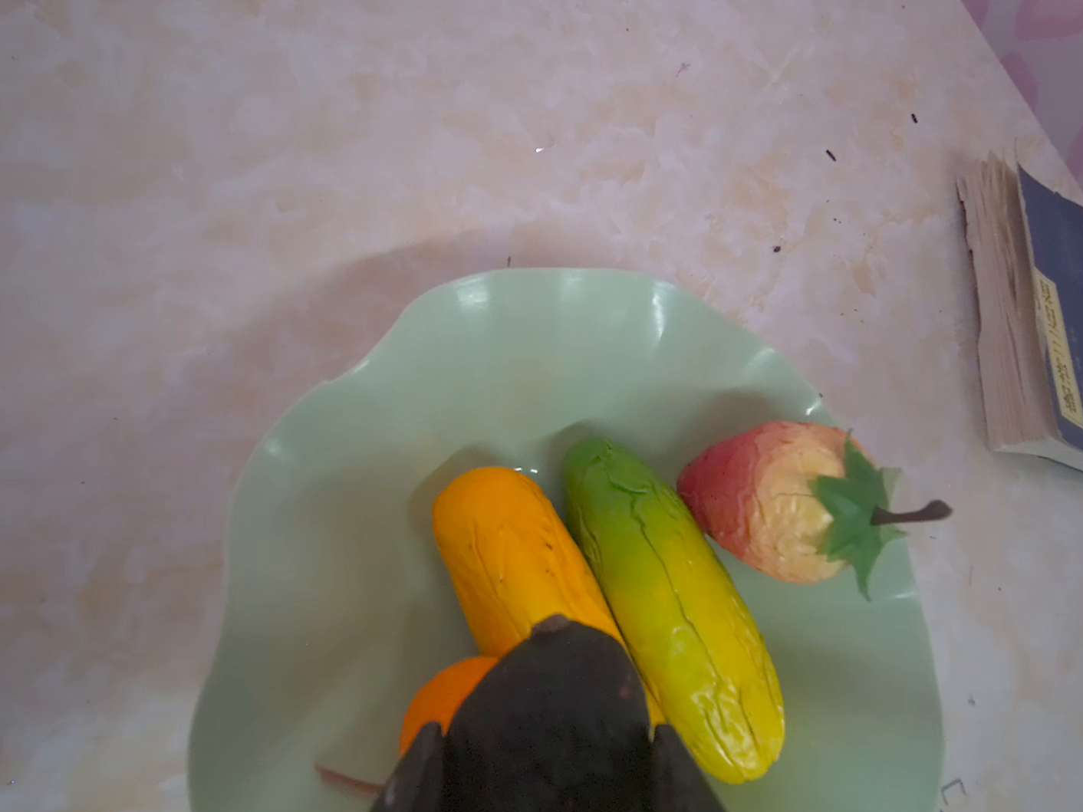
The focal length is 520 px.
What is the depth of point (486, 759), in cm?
8.1
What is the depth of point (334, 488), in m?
0.152
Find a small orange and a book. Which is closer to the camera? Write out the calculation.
Small orange: pixel (443, 688), depth ≈ 15.6 cm
Book: pixel (1067, 394), depth ≈ 28.3 cm
Comparison: 15.6 < 28.3
Closer: small orange
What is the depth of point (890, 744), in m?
0.169
